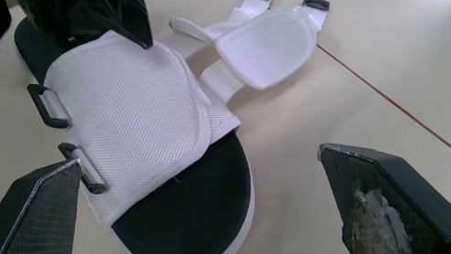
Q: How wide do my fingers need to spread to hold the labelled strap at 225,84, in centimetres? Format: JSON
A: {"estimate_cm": 2.5}
